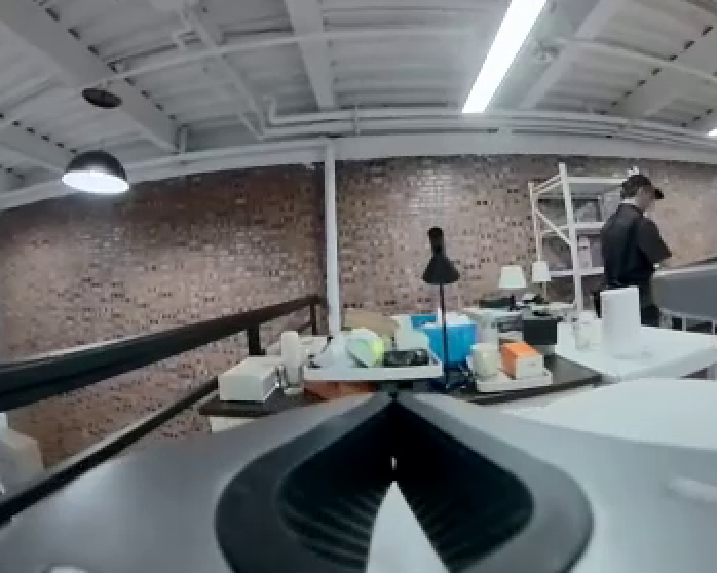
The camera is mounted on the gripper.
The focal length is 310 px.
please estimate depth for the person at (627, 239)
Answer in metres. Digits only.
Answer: 1.37
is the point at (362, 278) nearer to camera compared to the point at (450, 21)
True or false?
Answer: false
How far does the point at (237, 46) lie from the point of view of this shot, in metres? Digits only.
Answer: 1.54
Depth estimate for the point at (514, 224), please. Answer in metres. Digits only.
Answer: 2.95
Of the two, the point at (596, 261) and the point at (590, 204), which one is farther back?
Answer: point at (590, 204)
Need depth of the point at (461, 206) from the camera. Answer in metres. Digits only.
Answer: 2.99
